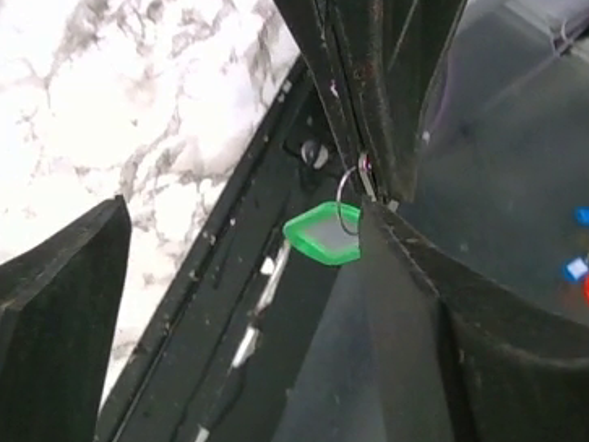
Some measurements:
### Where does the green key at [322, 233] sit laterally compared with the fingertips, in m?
Right 0.023 meters.

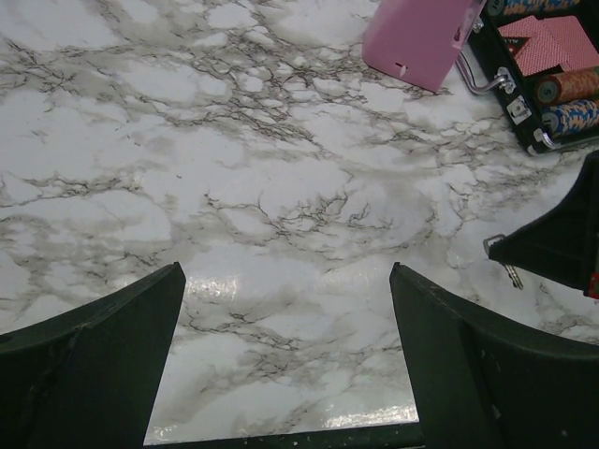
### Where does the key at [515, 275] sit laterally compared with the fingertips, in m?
Right 0.245 meters.

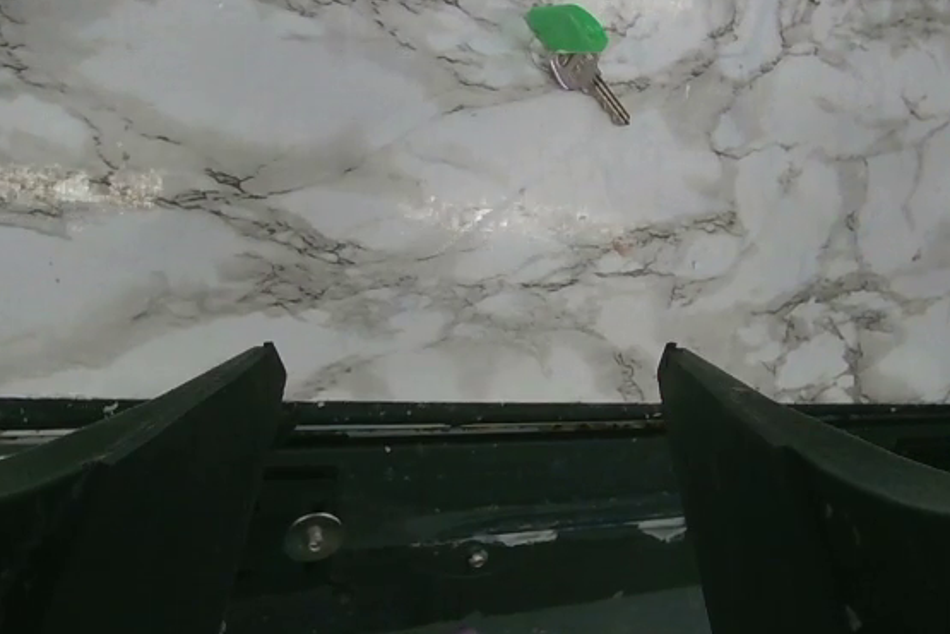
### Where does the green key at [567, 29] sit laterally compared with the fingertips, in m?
Right 0.034 meters.

